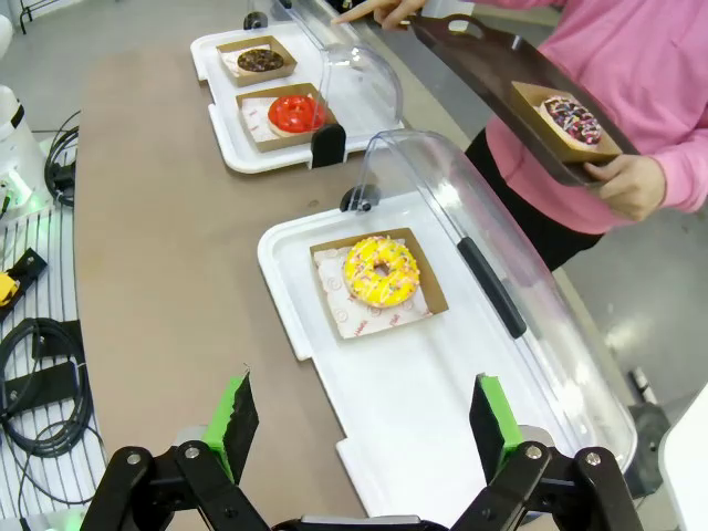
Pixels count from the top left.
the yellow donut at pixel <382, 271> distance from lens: 508 millimeters.
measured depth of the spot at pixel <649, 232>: 2106 millimeters.
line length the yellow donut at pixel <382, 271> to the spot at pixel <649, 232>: 2499 millimeters.
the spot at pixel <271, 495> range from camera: 375 millimeters.
